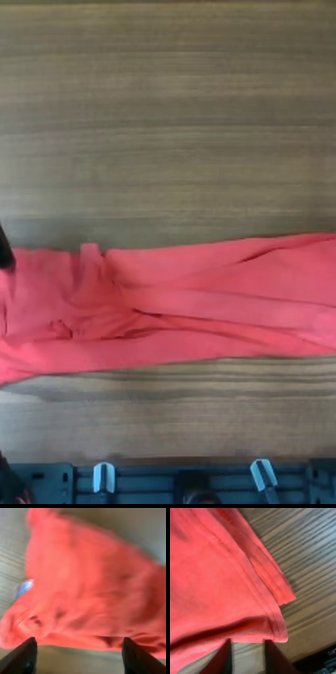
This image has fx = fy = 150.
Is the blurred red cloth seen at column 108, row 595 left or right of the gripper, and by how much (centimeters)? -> right by 3.6 cm
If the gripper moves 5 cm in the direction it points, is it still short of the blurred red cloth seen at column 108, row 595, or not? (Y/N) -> Y
